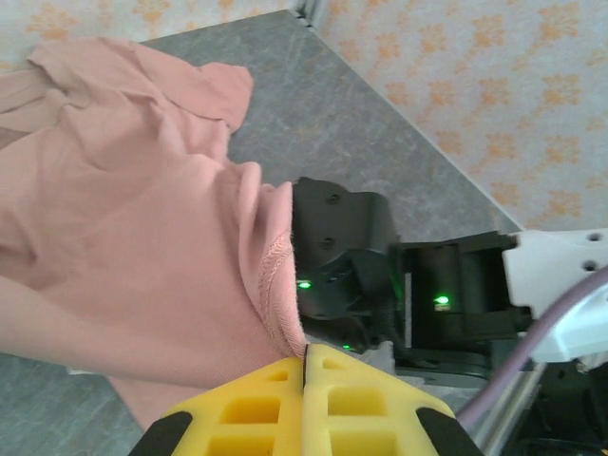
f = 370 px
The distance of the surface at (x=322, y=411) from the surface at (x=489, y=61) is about 69.1 centimetres.
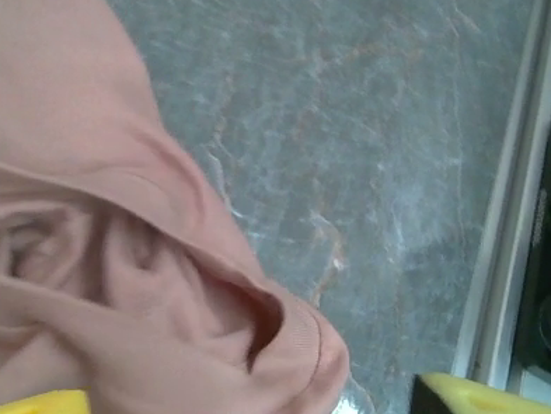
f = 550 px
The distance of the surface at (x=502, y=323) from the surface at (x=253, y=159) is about 16.3 centimetres.
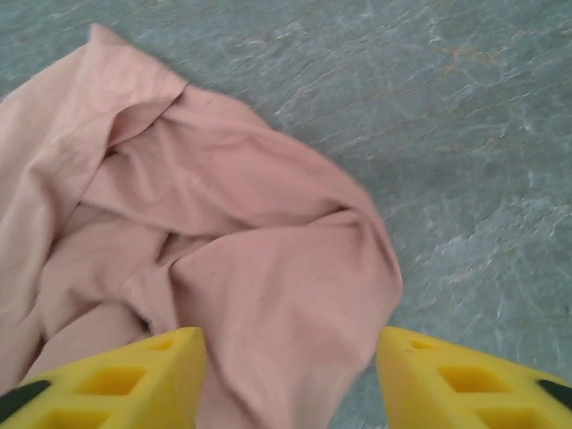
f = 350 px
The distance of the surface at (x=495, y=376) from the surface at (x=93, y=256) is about 26.9 centimetres.
